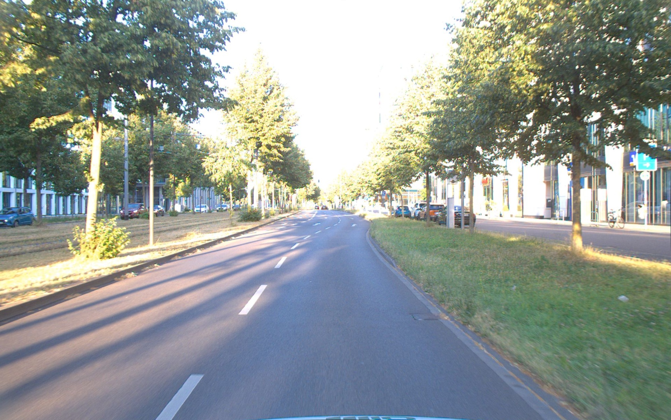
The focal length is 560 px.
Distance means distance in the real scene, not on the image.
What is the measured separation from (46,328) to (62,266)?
609 cm

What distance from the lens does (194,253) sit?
17605 mm

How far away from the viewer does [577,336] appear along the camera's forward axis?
235 inches

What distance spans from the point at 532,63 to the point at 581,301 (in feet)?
20.6

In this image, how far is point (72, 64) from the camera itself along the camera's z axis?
11419 mm

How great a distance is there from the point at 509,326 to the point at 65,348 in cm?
507

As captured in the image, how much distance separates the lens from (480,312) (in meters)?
7.70

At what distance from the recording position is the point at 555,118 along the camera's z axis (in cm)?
1514

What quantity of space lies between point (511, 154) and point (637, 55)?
423 centimetres

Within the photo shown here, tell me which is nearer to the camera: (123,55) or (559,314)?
(559,314)

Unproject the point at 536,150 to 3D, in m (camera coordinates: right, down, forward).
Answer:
(5.29, -1.44, 15.28)

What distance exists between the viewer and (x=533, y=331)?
6417mm

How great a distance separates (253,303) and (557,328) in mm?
4610

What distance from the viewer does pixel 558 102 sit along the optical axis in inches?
533

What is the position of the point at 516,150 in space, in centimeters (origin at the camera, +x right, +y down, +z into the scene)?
(475, -144, 1528)

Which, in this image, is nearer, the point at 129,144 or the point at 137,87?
the point at 137,87

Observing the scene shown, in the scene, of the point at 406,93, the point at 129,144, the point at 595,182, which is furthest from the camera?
the point at 129,144

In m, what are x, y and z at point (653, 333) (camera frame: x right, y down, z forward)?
(3.43, 1.32, 6.18)

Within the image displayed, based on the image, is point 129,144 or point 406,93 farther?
point 129,144

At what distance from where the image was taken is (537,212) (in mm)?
51026

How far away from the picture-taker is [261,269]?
13.7 meters

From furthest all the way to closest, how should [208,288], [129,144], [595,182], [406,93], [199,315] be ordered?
[129,144] > [595,182] > [406,93] > [208,288] > [199,315]

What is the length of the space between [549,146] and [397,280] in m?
6.29
